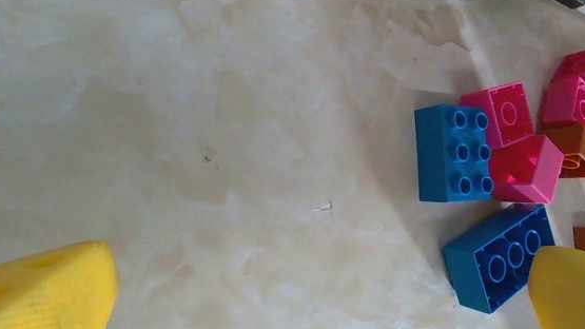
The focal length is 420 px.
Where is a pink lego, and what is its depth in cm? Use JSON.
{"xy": [503, 102], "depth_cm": 22.6}
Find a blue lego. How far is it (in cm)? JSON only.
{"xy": [489, 260], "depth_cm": 20.1}
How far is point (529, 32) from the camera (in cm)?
28.5
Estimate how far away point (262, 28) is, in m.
0.18
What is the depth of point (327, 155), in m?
0.19
